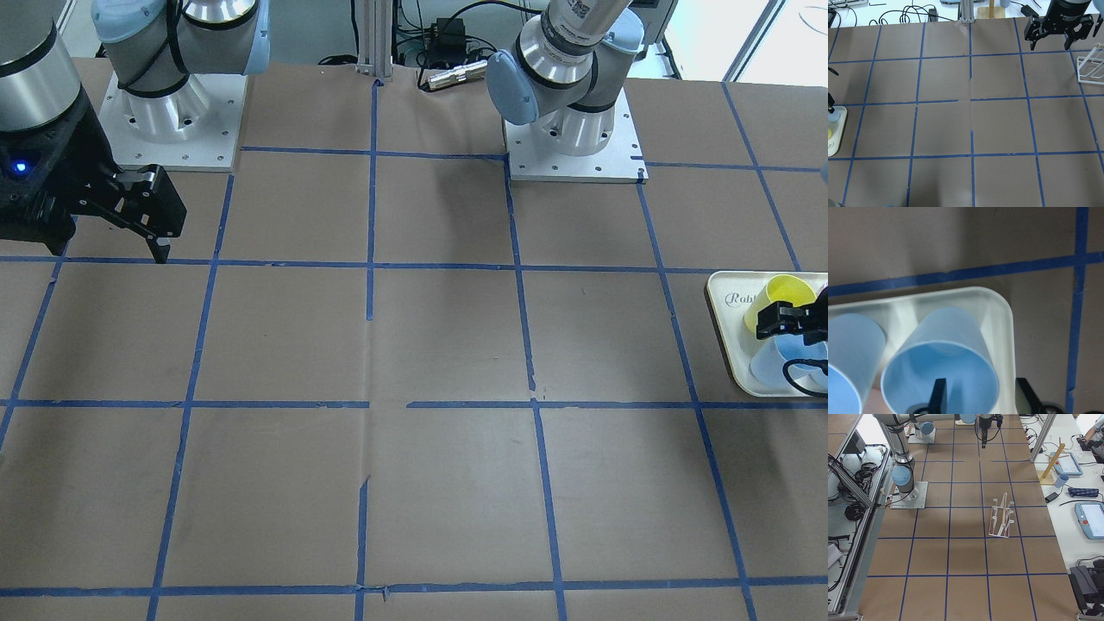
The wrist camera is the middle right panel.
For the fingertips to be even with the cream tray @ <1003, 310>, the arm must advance 5.4 cm.
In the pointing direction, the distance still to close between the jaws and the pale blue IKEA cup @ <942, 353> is 6.4 cm.
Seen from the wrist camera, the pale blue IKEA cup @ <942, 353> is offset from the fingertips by 3.4 cm to the left.
